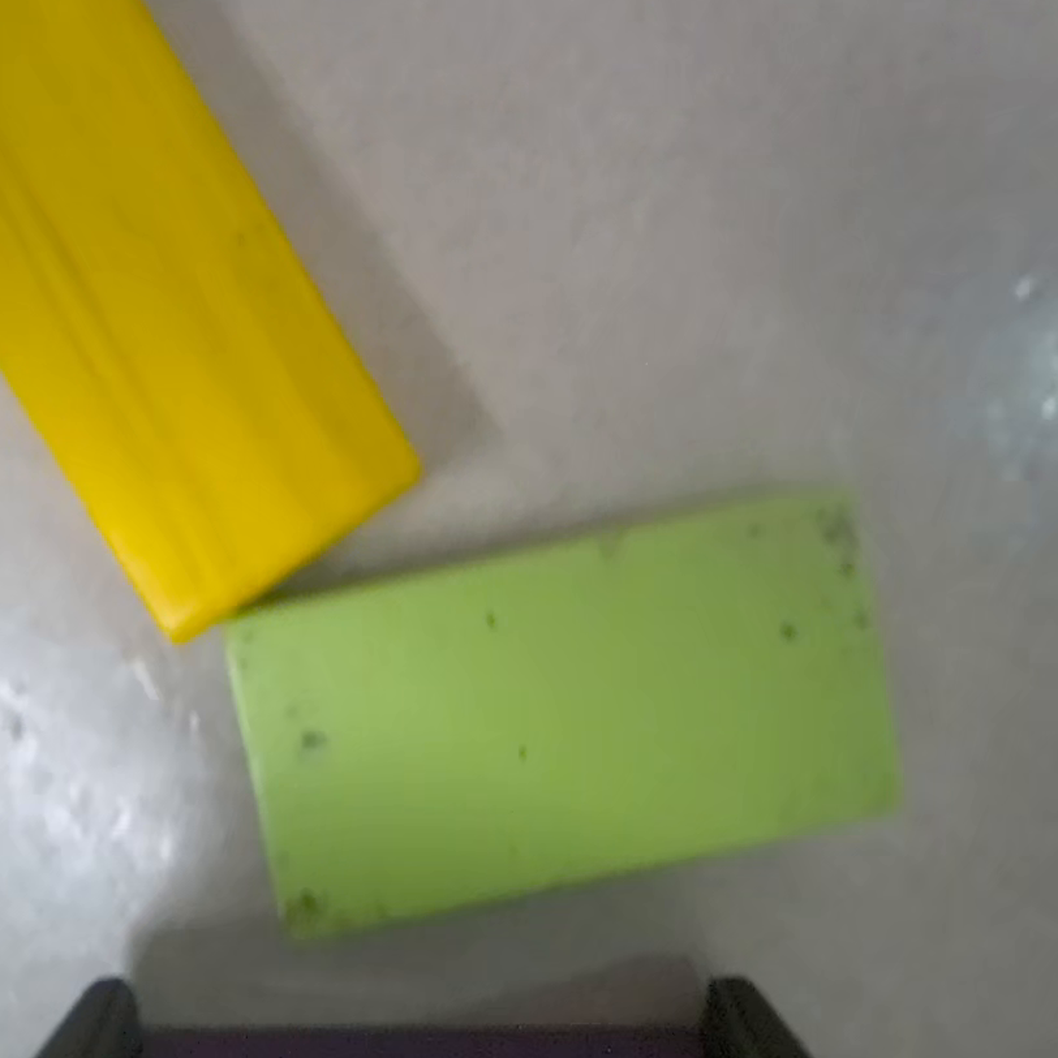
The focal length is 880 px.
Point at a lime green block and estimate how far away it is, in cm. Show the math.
Position in the image: (615, 702)
Endpoints: (254, 780), (877, 645)
Apparent size = sqrt((877 - 254)^2 + (780 - 645)^2) = 637 px
Actual size: about 6.0 cm
Depth = focal length * actual size / apparent size = 880 * 6.0 / 637 = 8.3 cm
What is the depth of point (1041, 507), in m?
0.095
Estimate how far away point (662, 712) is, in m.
0.083
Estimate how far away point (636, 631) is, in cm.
8.2
